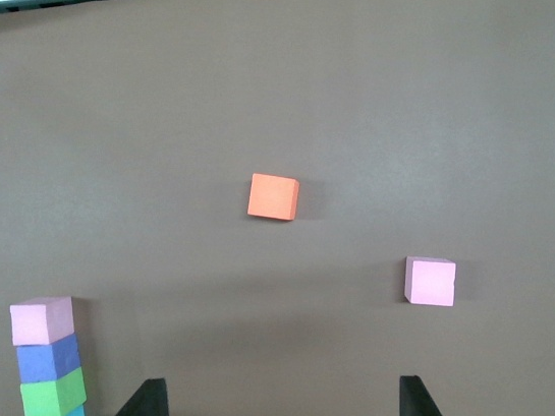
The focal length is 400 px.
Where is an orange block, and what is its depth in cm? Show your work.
Location: (273, 193)
Edge pixels: (251, 193), (296, 200)
Span in the image = sqrt((296 - 251)**2 + (200 - 193)**2) = 46 px
Real span ~ 6.6 cm
Depth = focal length * real span / span in the image = 400 * 6.6 / 46 = 57.4 cm
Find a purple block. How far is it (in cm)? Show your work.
Location: (42, 363)
Edge pixels: (45, 344), (53, 379)
Span in the image = sqrt((53 - 45)**2 + (379 - 344)**2) = 36 px
Real span ~ 5.5 cm
Depth = focal length * real span / span in the image = 400 * 5.5 / 36 = 61.1 cm
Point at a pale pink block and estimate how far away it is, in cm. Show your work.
Location: (429, 277)
Edge pixels: (405, 279), (453, 282)
Span in the image = sqrt((453 - 405)**2 + (282 - 279)**2) = 48 px
Real span ~ 6.6 cm
Depth = focal length * real span / span in the image = 400 * 6.6 / 48 = 55.0 cm
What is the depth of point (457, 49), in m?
0.591
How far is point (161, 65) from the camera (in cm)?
62.4
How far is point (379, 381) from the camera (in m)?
0.629
